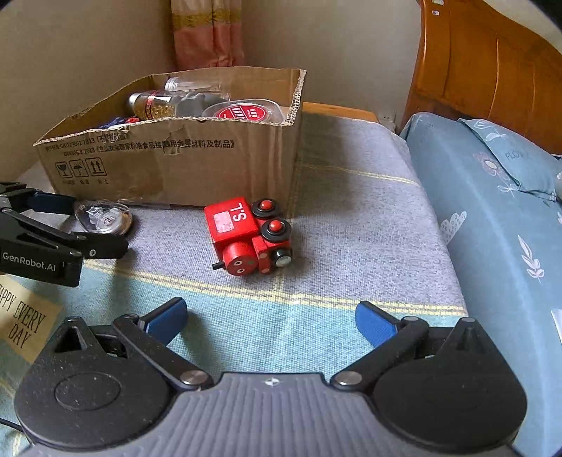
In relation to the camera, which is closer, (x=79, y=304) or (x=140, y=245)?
(x=79, y=304)

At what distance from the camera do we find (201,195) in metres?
0.19

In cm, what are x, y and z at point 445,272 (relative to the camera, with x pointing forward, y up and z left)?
(17.0, -2.4, -13.3)

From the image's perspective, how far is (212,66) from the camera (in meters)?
0.71

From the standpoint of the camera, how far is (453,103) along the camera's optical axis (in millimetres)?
729

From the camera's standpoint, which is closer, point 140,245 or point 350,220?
point 140,245

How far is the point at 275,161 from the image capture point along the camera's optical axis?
0.539ft

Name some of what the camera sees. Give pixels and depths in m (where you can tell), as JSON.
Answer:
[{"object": "blue pillow", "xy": [506, 154]}, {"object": "red toy train", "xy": [249, 235], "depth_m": 0.156}, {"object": "box", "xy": [168, 165], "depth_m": 0.174}]

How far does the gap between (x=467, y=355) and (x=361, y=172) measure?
228 millimetres

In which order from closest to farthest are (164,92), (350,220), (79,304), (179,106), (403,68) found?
(79,304), (350,220), (179,106), (164,92), (403,68)

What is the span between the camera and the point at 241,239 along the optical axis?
15.6cm

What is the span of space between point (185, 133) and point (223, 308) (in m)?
0.12

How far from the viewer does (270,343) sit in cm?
13.8

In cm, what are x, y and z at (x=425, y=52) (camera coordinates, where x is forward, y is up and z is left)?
(63.6, 68.4, -54.9)

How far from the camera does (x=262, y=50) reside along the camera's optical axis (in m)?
0.89

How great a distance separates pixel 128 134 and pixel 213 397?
0.18m

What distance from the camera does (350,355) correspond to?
13.3cm

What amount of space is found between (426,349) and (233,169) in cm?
15.4
